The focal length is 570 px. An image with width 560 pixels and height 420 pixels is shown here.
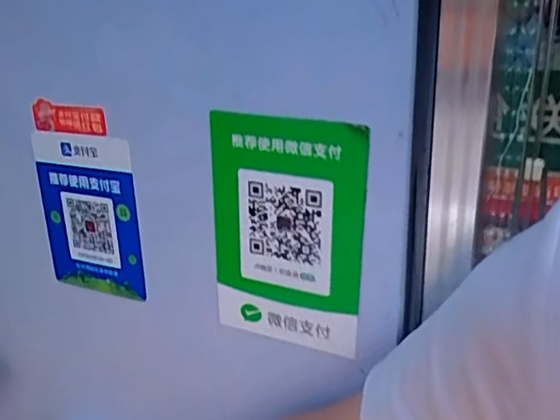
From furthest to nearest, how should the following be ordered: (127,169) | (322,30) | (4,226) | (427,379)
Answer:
(4,226), (127,169), (322,30), (427,379)

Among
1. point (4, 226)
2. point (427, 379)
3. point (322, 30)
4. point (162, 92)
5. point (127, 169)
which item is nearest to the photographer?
point (427, 379)

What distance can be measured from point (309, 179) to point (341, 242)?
51 mm

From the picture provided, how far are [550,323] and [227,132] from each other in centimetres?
26.8

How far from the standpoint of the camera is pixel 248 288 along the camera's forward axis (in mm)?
462

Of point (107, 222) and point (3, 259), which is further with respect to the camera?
point (3, 259)

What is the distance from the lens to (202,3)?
0.290 m

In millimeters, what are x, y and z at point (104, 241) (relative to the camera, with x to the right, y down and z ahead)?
(-162, 29, 525)

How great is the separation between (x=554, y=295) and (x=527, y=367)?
1.23 inches

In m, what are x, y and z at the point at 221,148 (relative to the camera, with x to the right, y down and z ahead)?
(-0.044, -0.046, 0.430)

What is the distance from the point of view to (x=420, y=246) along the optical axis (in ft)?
1.272

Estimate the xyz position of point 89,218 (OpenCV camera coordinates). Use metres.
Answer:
(-0.176, 0.008, 0.525)

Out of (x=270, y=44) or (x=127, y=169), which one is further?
(x=127, y=169)

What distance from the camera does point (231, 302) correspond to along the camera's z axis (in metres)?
0.474

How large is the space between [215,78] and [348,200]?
12.3 cm

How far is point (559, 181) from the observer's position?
6.589 feet

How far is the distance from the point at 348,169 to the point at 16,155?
39.4 cm

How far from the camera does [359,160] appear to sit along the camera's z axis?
38.4 cm

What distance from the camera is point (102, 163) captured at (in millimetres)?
499

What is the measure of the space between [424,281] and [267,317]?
0.441 feet

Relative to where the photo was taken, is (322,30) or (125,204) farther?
(125,204)

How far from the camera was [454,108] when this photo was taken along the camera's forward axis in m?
0.345

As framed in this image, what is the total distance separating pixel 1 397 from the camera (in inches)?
28.22
